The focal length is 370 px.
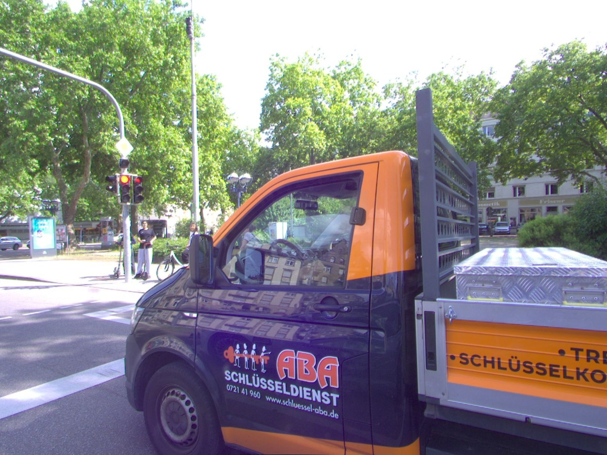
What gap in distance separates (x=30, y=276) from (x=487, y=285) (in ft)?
48.4

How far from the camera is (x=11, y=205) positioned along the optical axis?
5996 cm

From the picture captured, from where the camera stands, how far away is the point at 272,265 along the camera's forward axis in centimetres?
269

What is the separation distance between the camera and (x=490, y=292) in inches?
120

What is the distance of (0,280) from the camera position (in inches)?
496

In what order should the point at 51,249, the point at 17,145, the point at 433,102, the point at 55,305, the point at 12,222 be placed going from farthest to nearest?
the point at 12,222 > the point at 51,249 > the point at 17,145 > the point at 55,305 > the point at 433,102

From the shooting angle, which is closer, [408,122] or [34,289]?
[408,122]

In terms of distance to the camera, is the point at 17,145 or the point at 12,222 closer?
the point at 17,145

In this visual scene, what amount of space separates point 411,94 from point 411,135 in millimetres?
167

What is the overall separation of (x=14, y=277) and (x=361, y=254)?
1583cm

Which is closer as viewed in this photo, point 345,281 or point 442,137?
point 442,137

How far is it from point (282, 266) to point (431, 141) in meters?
1.19

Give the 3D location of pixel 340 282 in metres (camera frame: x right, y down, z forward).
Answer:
(0.35, 0.50, 3.53)

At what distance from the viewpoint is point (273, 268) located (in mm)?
2753

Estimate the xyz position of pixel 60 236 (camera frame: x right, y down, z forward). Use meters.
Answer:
(-16.26, 0.56, 24.11)

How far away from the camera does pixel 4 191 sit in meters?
47.8

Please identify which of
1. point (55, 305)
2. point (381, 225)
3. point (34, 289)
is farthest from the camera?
point (34, 289)

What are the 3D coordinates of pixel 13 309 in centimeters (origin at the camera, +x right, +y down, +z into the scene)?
(-597, 164, 733)

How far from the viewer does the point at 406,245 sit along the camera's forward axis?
68.4 inches

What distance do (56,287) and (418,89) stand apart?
38.7 feet

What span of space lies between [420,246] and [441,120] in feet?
1.71

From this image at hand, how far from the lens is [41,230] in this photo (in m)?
21.5

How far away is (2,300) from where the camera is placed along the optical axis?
27.3 ft
